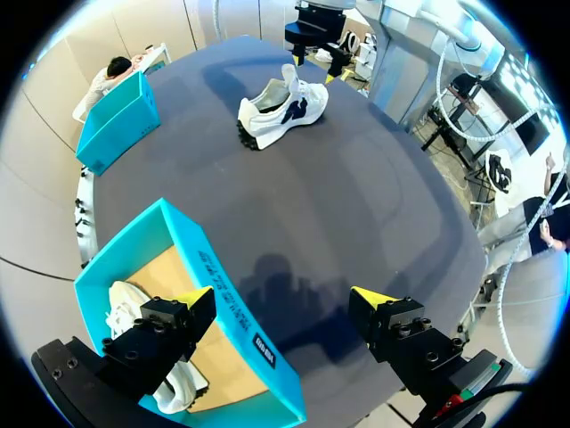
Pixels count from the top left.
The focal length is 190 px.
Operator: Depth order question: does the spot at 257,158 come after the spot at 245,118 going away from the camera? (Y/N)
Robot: Y
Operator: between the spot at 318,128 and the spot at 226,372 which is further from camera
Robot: the spot at 318,128
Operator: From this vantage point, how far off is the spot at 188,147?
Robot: 42.9 centimeters
